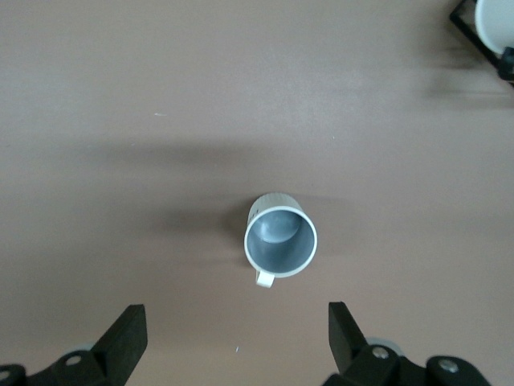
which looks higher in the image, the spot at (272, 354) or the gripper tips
the gripper tips
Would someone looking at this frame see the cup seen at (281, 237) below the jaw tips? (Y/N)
N
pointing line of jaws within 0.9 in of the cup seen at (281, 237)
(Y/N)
N
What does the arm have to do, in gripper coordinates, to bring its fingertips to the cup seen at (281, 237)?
right by 1.8 in, down by 1.3 in and forward by 10.9 in
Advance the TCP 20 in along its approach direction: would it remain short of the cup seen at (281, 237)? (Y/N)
N
